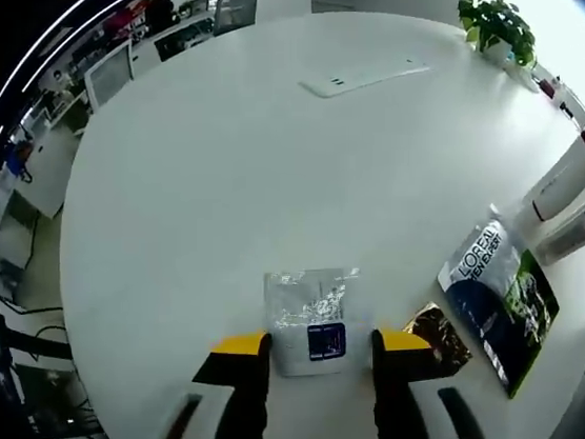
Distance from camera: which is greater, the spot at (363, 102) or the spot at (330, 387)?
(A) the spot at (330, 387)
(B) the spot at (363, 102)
B
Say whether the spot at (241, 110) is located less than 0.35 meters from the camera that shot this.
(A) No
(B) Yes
B
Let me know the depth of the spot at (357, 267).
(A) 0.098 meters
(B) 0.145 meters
B
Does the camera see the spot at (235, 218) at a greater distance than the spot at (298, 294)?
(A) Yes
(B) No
A
